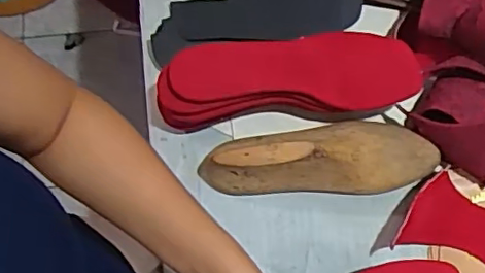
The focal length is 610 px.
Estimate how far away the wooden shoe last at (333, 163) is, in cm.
61.3
